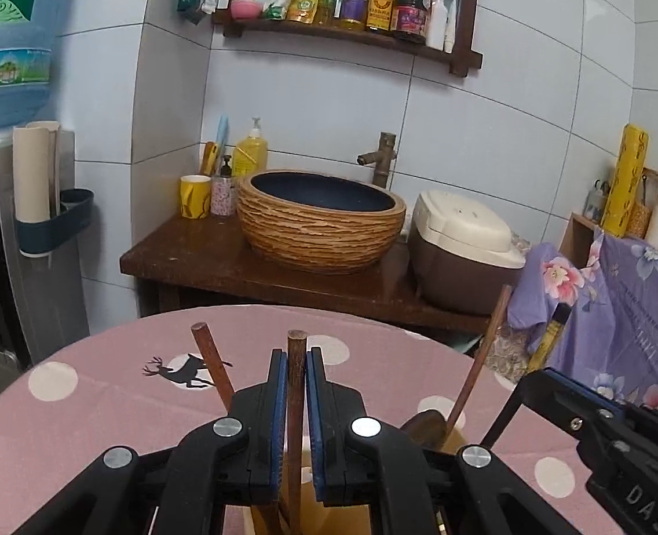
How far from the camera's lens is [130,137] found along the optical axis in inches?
23.45

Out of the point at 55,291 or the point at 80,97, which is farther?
the point at 55,291

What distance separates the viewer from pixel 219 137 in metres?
0.93

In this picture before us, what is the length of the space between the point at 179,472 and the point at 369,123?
1021 millimetres

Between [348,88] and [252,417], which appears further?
[348,88]

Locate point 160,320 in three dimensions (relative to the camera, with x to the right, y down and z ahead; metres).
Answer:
(-0.249, 0.080, 0.483)

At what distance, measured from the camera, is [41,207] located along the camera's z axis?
44.2cm

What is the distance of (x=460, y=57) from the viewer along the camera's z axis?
808 mm

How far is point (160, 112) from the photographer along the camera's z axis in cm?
68.6

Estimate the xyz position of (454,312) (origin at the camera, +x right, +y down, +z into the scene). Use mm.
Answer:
(250, 87, 672)

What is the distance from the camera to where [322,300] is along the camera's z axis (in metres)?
0.66

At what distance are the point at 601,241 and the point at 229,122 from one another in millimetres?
1195

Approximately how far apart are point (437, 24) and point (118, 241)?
3.184 feet

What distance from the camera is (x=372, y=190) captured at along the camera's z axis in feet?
2.92

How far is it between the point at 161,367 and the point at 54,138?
0.41m

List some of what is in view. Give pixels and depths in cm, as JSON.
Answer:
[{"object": "wooden counter", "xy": [204, 257], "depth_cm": 70.3}, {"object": "brown wooden chopstick", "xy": [295, 344], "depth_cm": 11.5}, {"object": "woven-look basin", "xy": [320, 222], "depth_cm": 63.5}, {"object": "rice cooker", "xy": [464, 251], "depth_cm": 59.7}, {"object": "soap bottle", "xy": [250, 152], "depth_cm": 92.7}, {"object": "yellow cup", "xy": [195, 196], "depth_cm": 87.0}]

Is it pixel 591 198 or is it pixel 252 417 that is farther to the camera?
pixel 591 198

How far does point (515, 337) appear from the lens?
2.271 ft
